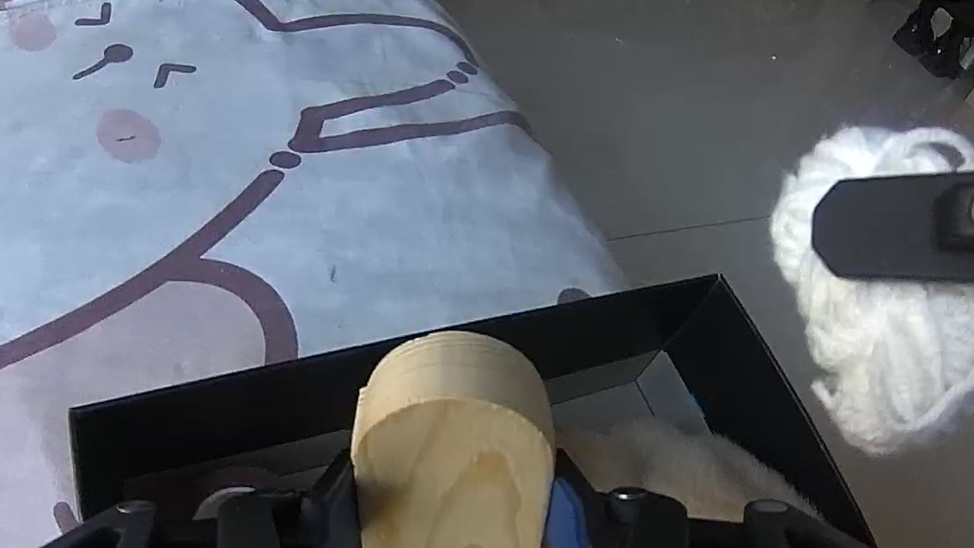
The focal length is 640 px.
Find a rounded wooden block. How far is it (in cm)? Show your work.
Location: (453, 494)
Opposite edges: (356, 482), (551, 482)
Span in the image = 551 - 356 = 195 px
True span ≈ 4.1 cm
Distance from the camera = focal length · true span / span in the image = 640 · 4.1 / 195 = 13.5 cm
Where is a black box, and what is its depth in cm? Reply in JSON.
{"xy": [757, 344], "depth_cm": 18.8}
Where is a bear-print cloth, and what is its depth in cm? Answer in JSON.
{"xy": [112, 206], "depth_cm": 24.9}
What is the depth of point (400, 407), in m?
0.129
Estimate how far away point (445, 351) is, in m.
0.140
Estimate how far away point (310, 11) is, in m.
0.362
